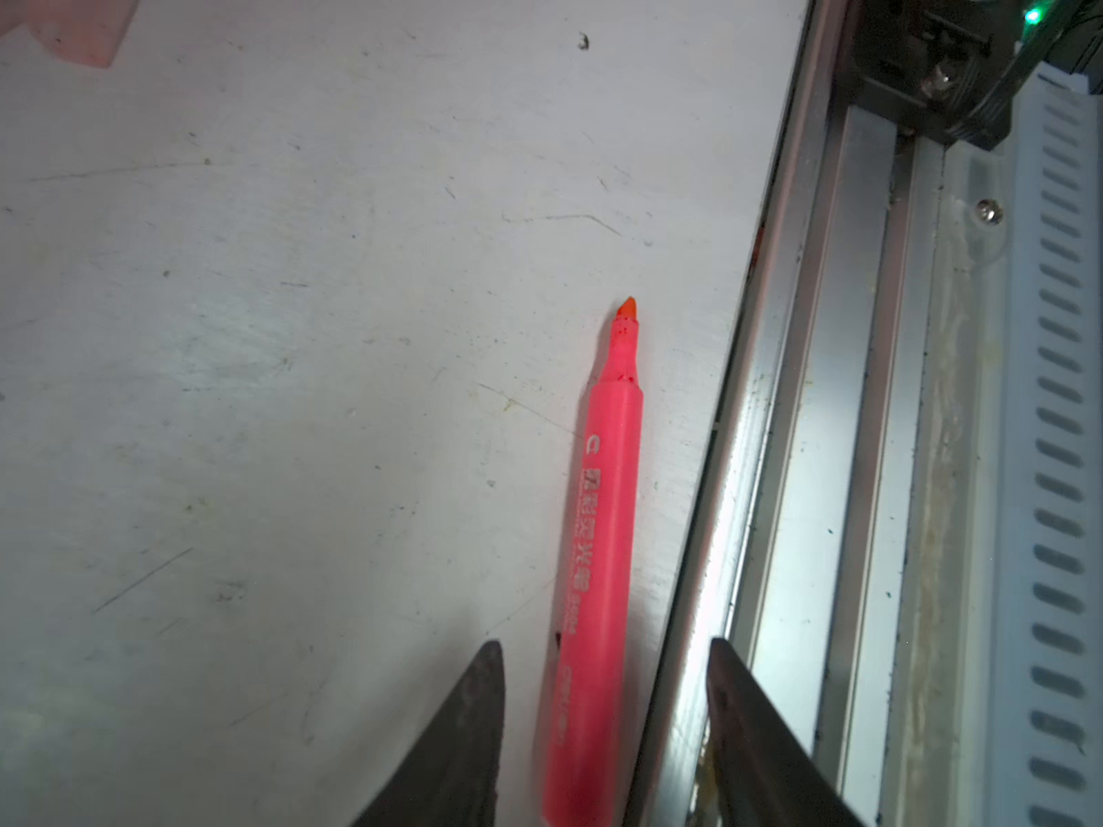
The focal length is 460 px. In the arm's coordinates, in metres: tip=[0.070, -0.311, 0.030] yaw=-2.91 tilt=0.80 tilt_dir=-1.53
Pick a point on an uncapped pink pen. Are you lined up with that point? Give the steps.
Uncapped pink pen: pixel (602, 515)
Where the gripper would land if lowered vertically: (602, 665)
Gap right in the image: about 0.001 m
Gap up in the image: about 0.030 m
Image right, in the arm's axes = (cos(yaw), sin(yaw)) = (cos(-2.91), sin(-2.91)) = (-0.973, -0.230)
Image up, in the arm's axes = (-sin(yaw), cos(yaw)) = (0.230, -0.973)
Move = gap right * image right + gap up * image up = 0.001 * (-0.973, -0.230) + 0.030 * (0.230, -0.973) = (0.006, -0.029) m
Target = tip + move = (0.070, -0.311) + (0.006, -0.029) = (0.076, -0.340) m
Distance to move = sqrt(0.006^2 + (-0.029)^2) = 0.030 m
Lined up (within 0.02 m)? 0.030 >= 0.02, so no
